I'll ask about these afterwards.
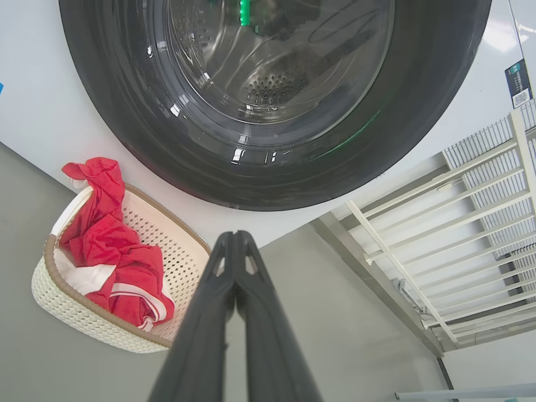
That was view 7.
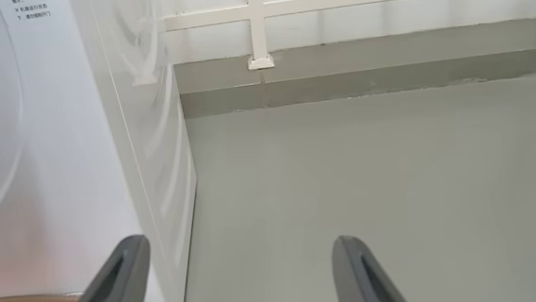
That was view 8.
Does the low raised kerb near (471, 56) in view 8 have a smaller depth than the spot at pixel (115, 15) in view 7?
No
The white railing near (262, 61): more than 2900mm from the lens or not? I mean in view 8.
No
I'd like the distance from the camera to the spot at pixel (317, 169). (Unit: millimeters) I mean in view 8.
Roughly 1054mm
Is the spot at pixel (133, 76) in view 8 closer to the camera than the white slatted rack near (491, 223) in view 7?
Yes
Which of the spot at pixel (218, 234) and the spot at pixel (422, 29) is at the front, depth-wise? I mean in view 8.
The spot at pixel (218, 234)
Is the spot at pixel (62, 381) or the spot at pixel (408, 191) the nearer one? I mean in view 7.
The spot at pixel (62, 381)
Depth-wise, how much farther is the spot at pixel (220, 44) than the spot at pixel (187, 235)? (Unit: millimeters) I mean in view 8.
Roughly 650mm
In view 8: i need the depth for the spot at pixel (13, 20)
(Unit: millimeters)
Roughly 406mm
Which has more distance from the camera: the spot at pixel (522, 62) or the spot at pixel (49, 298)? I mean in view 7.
The spot at pixel (522, 62)
